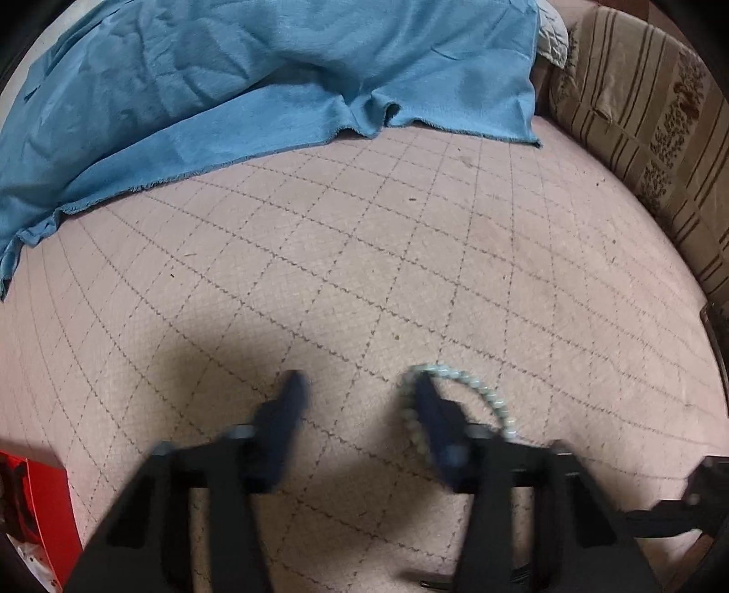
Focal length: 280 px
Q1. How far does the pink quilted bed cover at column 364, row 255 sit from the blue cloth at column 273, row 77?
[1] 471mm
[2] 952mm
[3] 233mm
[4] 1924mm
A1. [3]

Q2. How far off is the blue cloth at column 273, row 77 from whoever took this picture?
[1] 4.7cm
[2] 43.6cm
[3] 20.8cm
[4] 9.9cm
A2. [3]

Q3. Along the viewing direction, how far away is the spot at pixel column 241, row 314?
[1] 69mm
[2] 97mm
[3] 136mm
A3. [3]

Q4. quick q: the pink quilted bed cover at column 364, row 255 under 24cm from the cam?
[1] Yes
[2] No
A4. [1]

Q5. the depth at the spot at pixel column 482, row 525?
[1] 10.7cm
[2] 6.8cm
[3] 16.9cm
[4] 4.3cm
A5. [4]

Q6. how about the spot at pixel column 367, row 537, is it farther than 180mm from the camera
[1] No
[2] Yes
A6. [1]

